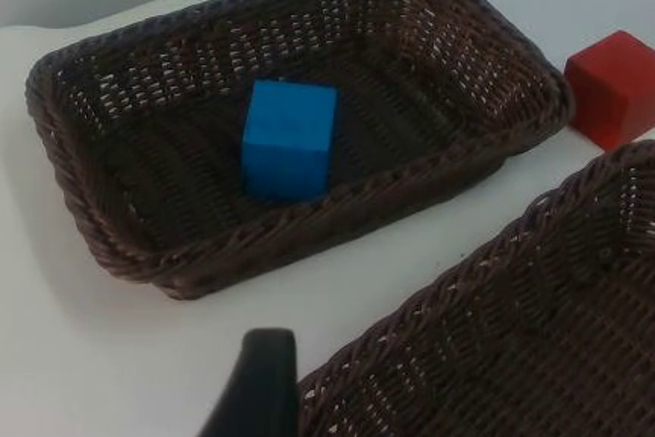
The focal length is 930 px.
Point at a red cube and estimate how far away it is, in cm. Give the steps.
Location: (622, 88)
Opposite edges: (585, 136), (644, 44)
Size in pixels = √((644 − 585)² + (136 − 44)²) = 109 px
True size ≈ 6.8 cm
Depth = focal length × true size / size in pixels = 930 × 6.8 / 109 = 58.0 cm
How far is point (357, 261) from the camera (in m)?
0.543
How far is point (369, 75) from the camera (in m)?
0.632
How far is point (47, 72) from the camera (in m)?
0.561
